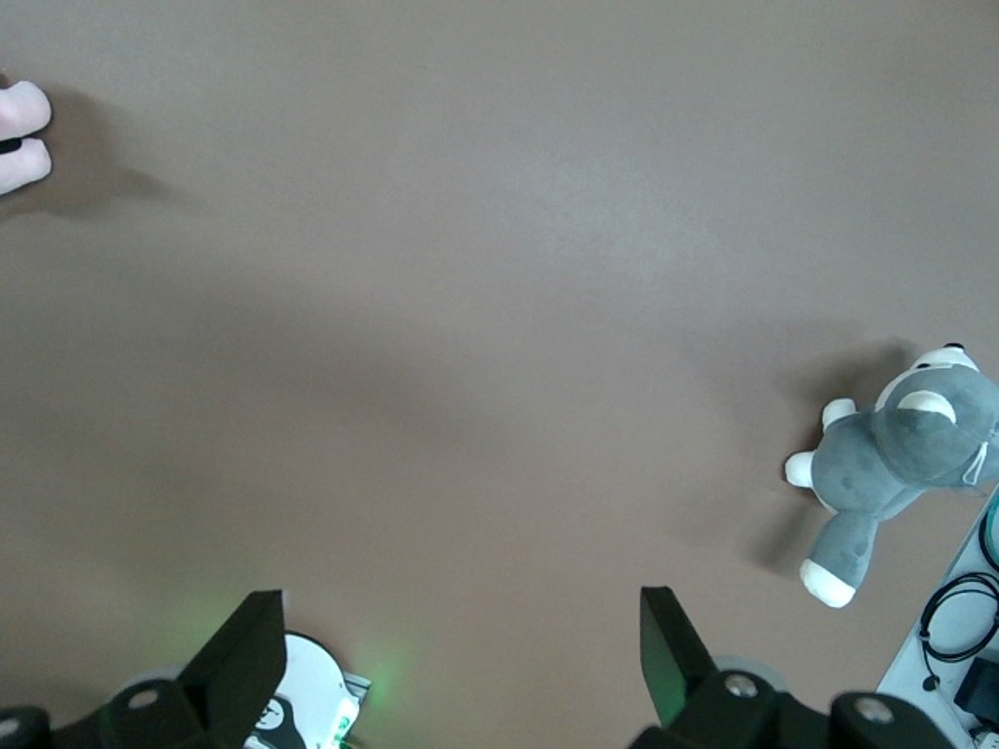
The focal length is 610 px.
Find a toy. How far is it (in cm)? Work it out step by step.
Location: (25, 110)
Opposite edges: (25, 81), (25, 183)
Size in pixels = 183 - 81 = 102 px
True size ≈ 9.3 cm
Distance = focal length · true size / size in pixels = 610 · 9.3 / 102 = 55.6 cm
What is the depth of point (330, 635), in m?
0.72
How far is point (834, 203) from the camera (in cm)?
62.7
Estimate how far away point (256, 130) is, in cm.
60.4
